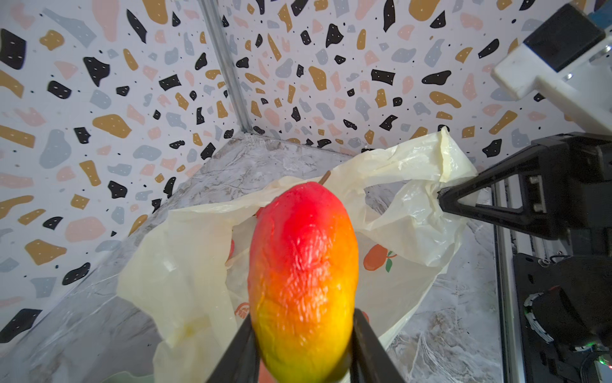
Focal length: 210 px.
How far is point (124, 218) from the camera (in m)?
0.495
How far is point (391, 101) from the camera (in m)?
0.514
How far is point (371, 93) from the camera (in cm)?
52.4
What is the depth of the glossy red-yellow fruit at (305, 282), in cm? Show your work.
Physical size ≈ 4.3 cm
Endpoints: (247, 282), (358, 282)
Apparent size = 358 - 247 = 111 px
Distance = focal length · physical size / apparent size = 210 · 4.3 / 111 = 8.1 cm
